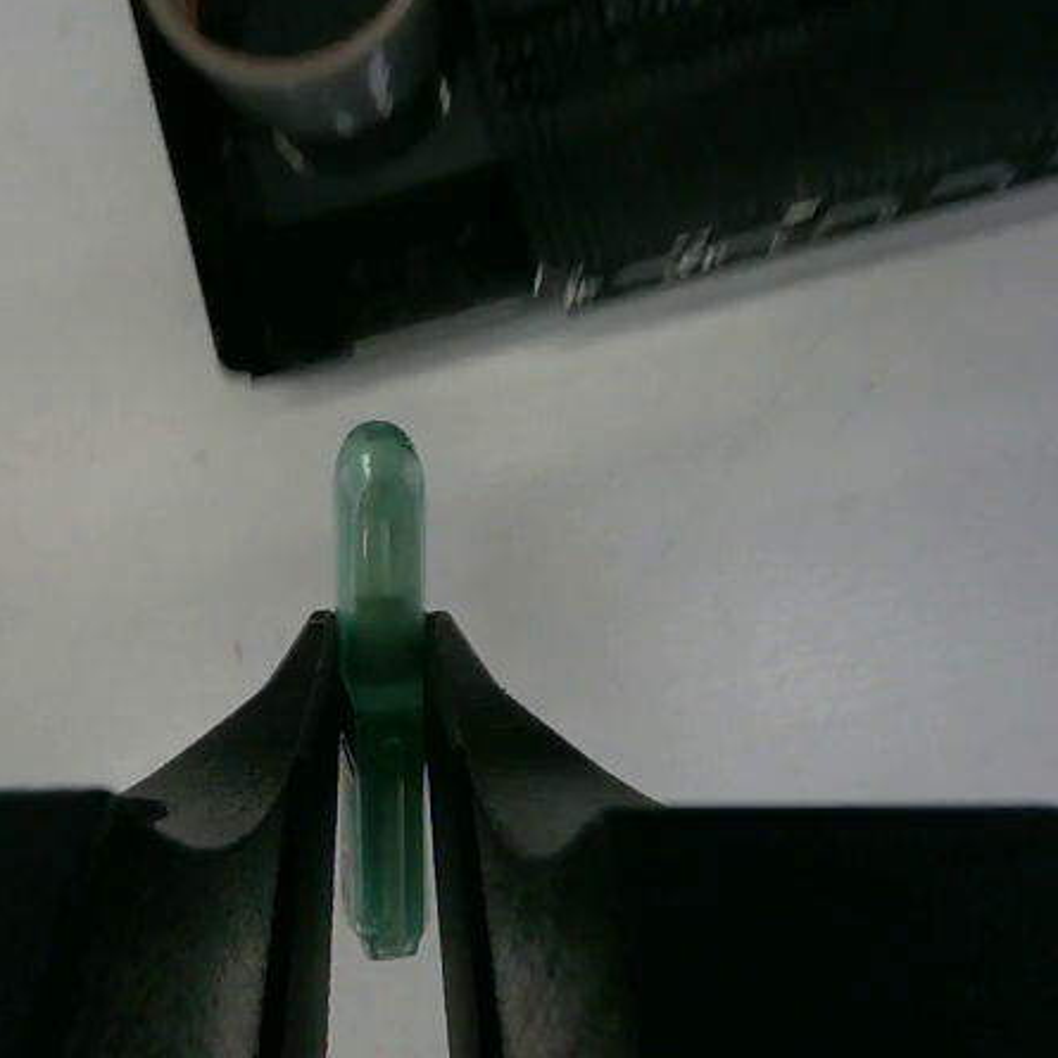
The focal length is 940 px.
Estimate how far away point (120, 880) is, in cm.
3.7
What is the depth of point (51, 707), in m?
0.320
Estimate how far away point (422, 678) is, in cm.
13.3
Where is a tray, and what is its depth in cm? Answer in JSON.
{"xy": [353, 298], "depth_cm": 28.6}
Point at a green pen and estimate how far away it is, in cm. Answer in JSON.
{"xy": [376, 512], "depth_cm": 14.1}
